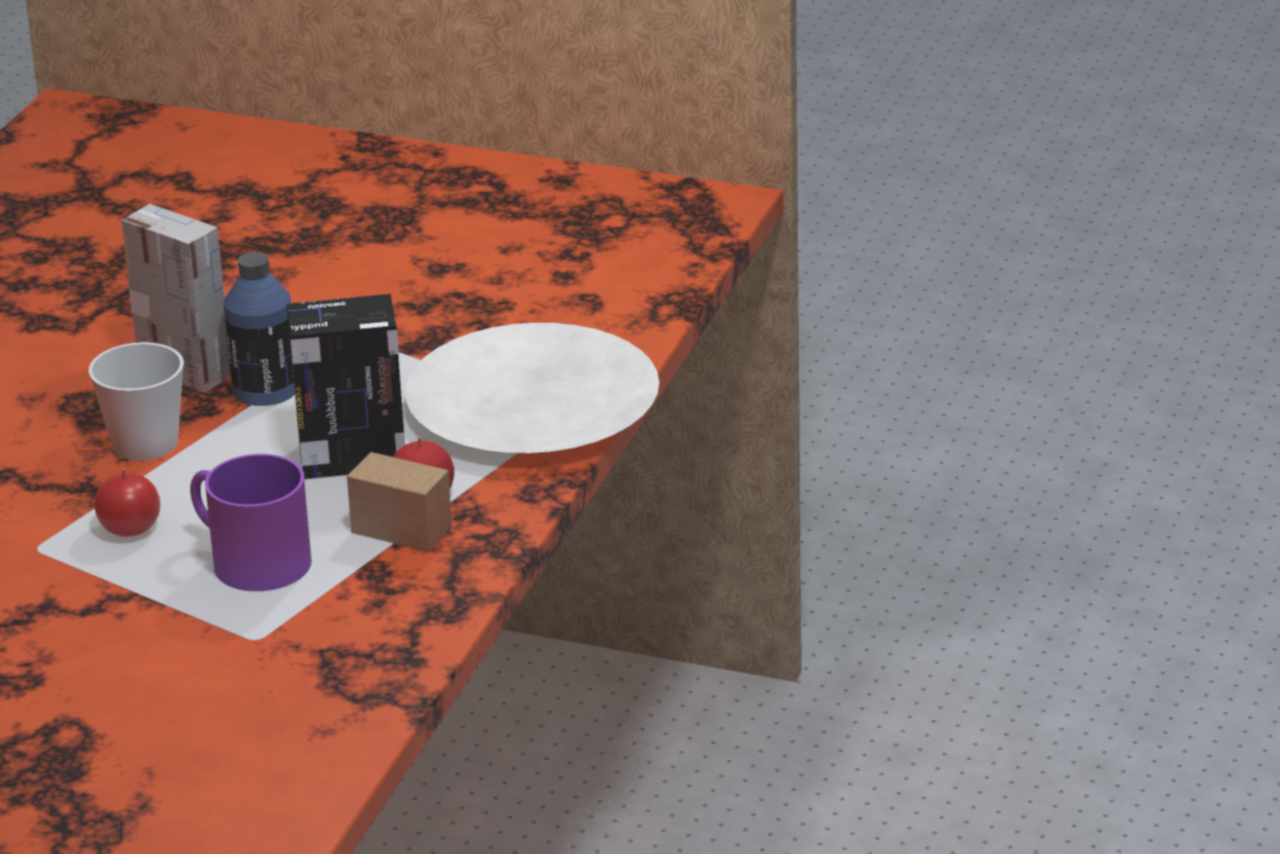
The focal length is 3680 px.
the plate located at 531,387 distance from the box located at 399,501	0.3 m
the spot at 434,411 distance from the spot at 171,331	0.3 m
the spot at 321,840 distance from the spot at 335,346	0.6 m
